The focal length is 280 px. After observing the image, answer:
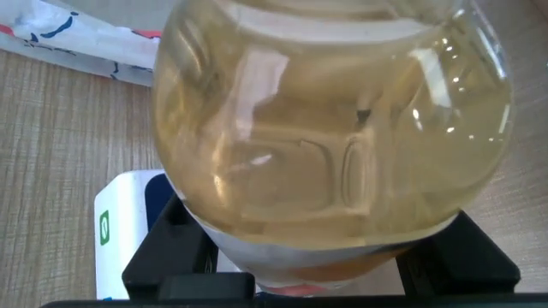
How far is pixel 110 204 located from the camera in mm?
154

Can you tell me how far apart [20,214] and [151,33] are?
0.437 ft

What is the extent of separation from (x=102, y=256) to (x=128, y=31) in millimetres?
135

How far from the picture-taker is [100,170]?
18.9cm

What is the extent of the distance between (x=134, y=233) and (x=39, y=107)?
4.63 inches

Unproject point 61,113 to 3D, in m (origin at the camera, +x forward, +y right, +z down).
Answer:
(0.188, -0.143, -0.026)

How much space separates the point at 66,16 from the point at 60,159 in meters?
0.086

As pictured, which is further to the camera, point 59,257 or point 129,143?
point 129,143

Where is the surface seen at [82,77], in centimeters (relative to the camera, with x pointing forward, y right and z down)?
(20.6, -14.1, -5.6)

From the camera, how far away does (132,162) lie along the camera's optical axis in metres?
0.205

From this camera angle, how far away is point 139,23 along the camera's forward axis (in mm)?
254

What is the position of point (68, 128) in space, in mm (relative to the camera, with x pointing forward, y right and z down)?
(187, -137, -16)

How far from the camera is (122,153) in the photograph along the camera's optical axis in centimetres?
20.3

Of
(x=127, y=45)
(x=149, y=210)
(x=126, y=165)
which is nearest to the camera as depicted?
(x=149, y=210)

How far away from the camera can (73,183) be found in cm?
17.6

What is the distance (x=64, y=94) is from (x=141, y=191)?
4.31 inches

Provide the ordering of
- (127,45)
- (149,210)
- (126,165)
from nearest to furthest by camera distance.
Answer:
(149,210) < (127,45) < (126,165)

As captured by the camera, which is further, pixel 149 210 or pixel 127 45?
pixel 127 45

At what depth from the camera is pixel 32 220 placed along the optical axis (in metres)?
0.157

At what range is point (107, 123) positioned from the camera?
0.205 meters

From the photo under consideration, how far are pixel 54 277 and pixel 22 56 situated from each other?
0.146 metres

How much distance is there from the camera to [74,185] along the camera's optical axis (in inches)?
6.93

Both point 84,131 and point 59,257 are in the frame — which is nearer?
point 59,257
